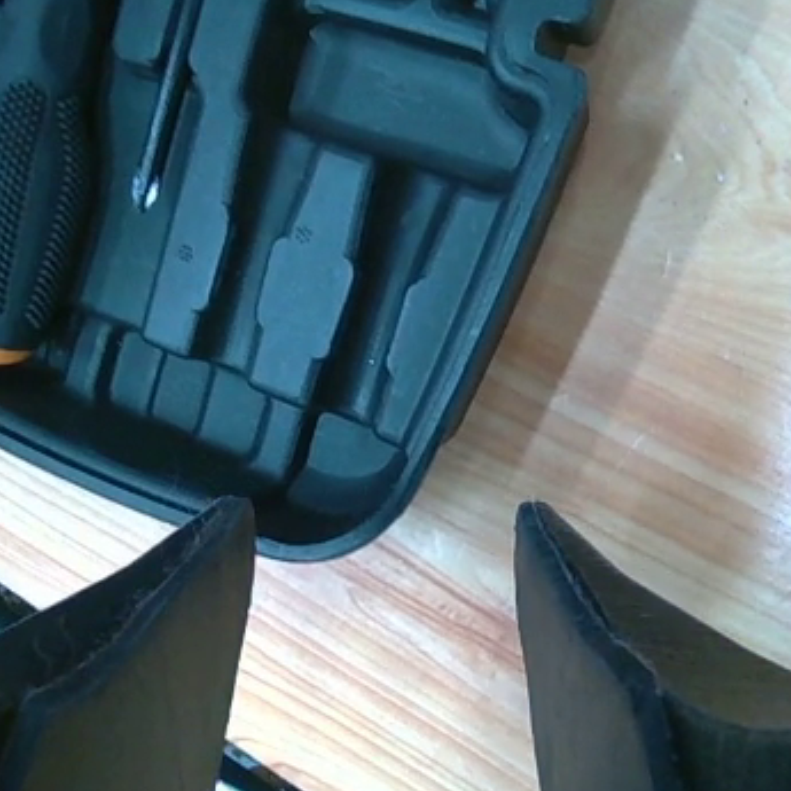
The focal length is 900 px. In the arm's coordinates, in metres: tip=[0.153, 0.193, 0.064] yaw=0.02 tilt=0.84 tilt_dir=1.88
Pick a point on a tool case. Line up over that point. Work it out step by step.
Tool case: pixel (342, 35)
Going straight down, the gripper lands at: (417, 503)
Gap right in the picture ≈ -0.022 m
Gap up in the picture ≈ 0.093 m
Picture right, in the arm's axes = (cos(yaw), sin(yaw)) = (cos(0.02), sin(0.02)) = (1.000, 0.020)
Picture up, in the arm's axes = (-sin(yaw), cos(yaw)) = (-0.020, 1.000)
Move = gap right * picture right + gap up * picture up = -0.022 * (1.000, 0.020) + 0.093 * (-0.020, 1.000) = (-0.024, 0.093) m
Goal = tip + move = (0.153, 0.193) + (-0.024, 0.093) = (0.129, 0.286) m
Distance to move = sqrt((-0.024)^2 + 0.093^2) = 0.096 m
Lined up before the move (within 0.02 m)? 0.096 >= 0.02, so no
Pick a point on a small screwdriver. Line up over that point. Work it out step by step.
Small screwdriver: pixel (17, 182)
Going straight down, the gripper lands at: (417, 503)
Gap right in the picture ≈ -0.091 m
Gap up in the picture ≈ 0.065 m
Picture right, in the arm's axes = (cos(yaw), sin(yaw)) = (cos(0.02), sin(0.02)) = (1.000, 0.020)
Picture up, in the arm's axes = (-sin(yaw), cos(yaw)) = (-0.020, 1.000)
Move = gap right * picture right + gap up * picture up = -0.091 * (1.000, 0.020) + 0.065 * (-0.020, 1.000) = (-0.092, 0.063) m
Goal = tip + move = (0.153, 0.193) + (-0.092, 0.063) = (0.061, 0.256) m
Distance to move = sqrt((-0.092)^2 + 0.063^2) = 0.112 m
Lined up before the move (within 0.02 m)? 0.112 >= 0.02, so no
